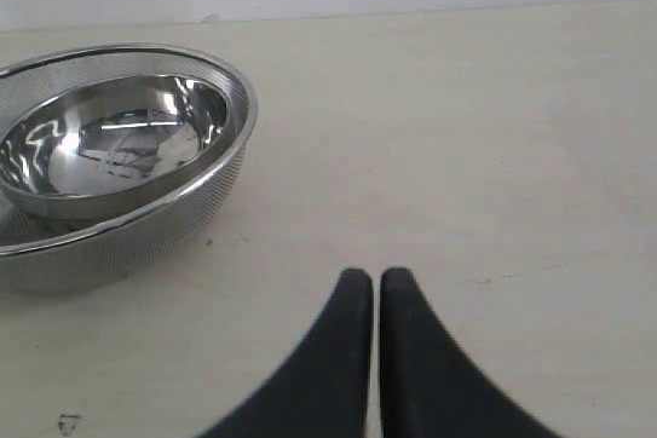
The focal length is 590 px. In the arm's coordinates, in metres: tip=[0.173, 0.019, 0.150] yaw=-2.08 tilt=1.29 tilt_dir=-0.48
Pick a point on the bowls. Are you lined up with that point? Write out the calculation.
Bowls: pixel (115, 144)
Spot straight below the gripper: below the image
Gap right in the image ~ -0.192 m
Gap up in the image ~ 0.250 m
Image right, in the arm's axes = (cos(yaw), sin(yaw)) = (cos(-2.08), sin(-2.08)) = (-0.487, -0.873)
Image up, in the arm's axes = (-sin(yaw), cos(yaw)) = (0.873, -0.487)
Move = gap right * image right + gap up * image up = -0.192 * (-0.487, -0.873) + 0.250 * (0.873, -0.487) = (0.312, 0.046) m
Goal = tip + move = (0.173, 0.019) + (0.312, 0.046) = (0.485, 0.065) m
Distance to move = sqrt(0.312**2 + 0.046**2) = 0.315 m
Lined up (within 0.02 m)? 0.315 >= 0.02, so no
